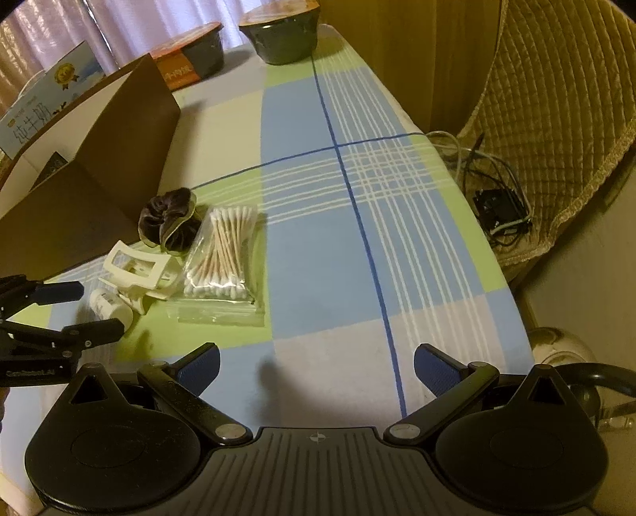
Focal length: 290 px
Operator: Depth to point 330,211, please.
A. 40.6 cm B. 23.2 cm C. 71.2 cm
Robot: B.
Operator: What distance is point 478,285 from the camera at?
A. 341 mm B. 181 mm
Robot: B.
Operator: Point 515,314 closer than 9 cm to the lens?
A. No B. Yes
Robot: A.
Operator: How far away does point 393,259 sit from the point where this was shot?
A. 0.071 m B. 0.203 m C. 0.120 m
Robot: B.
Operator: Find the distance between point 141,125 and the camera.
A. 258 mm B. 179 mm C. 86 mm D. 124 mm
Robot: A.
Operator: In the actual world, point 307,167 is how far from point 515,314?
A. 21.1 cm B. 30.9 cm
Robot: A.
